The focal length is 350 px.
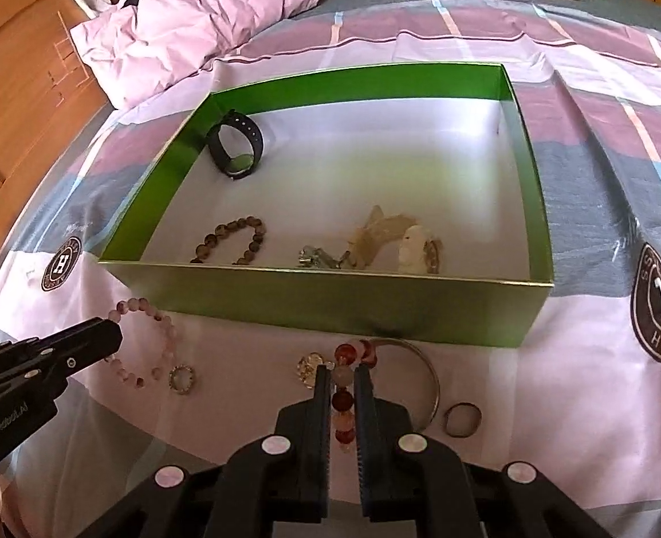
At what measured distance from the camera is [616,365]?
0.153 metres

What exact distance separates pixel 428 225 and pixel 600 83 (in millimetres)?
337

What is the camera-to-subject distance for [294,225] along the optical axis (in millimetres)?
276

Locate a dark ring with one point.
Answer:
[463, 418]

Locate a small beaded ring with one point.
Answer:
(183, 378)

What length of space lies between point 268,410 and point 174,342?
0.097 metres

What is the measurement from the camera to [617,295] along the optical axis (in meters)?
0.174

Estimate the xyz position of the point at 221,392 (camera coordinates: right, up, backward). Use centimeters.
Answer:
(-7.1, -7.9, -21.3)

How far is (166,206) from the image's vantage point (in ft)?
0.906

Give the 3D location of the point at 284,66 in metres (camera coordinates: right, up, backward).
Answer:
(-0.072, 0.312, -0.477)

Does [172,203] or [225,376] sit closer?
[225,376]

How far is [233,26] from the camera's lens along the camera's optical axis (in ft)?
1.849

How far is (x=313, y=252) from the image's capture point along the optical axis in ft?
0.791

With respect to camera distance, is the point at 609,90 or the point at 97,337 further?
the point at 609,90

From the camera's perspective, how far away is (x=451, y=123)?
28.2cm

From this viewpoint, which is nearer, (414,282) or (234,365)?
(414,282)

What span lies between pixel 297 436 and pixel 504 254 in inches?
7.36

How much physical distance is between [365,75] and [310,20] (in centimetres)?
47.1

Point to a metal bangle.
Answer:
(428, 371)

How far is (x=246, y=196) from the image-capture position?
12.30 inches

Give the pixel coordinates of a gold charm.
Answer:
(310, 366)
